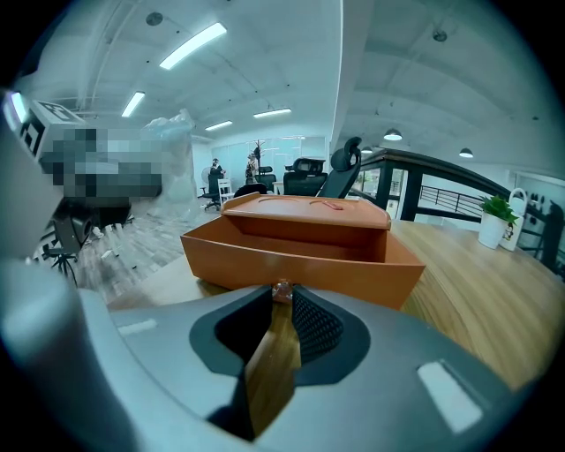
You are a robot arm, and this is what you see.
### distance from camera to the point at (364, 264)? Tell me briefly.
It's about 0.104 m away.

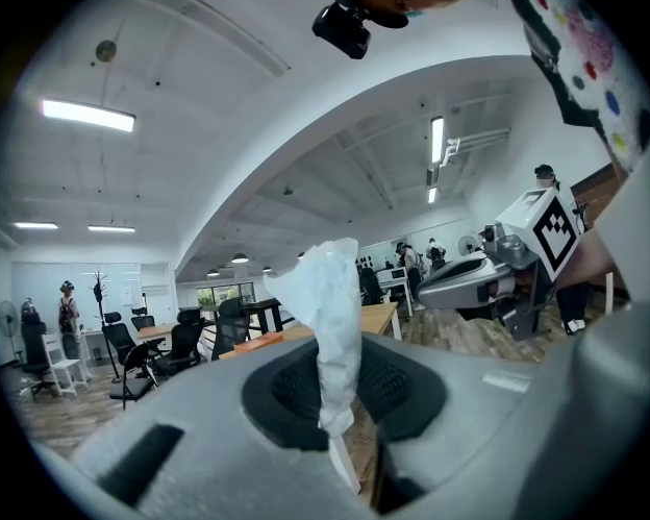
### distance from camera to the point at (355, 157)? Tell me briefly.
It's about 2.988 m away.

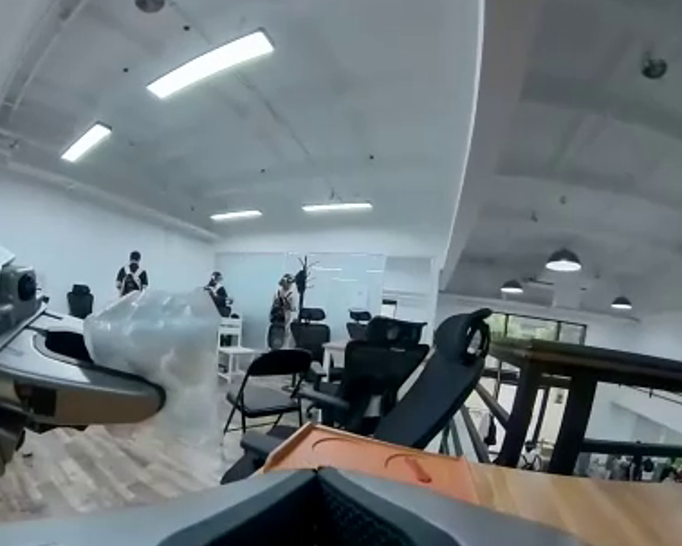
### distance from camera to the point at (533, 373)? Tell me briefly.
It's about 0.559 m away.

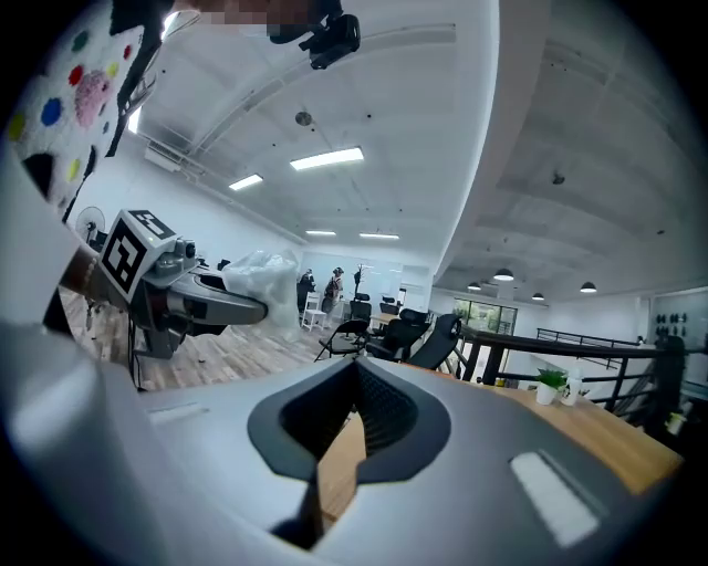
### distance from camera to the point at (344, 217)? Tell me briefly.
It's about 5.693 m away.

